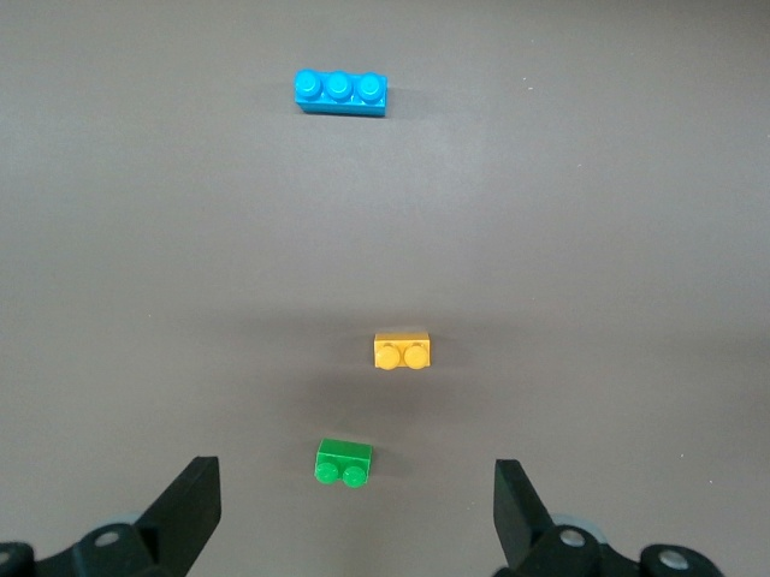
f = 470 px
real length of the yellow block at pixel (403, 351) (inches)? 2.5 inches.
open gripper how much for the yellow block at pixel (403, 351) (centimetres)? 4.0 centimetres.
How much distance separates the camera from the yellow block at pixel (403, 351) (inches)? 20.7 inches.
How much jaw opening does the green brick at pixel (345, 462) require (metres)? 0.063 metres.
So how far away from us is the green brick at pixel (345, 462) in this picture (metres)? 0.532 metres.
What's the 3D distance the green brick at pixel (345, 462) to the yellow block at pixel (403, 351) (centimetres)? 14.4 centimetres.
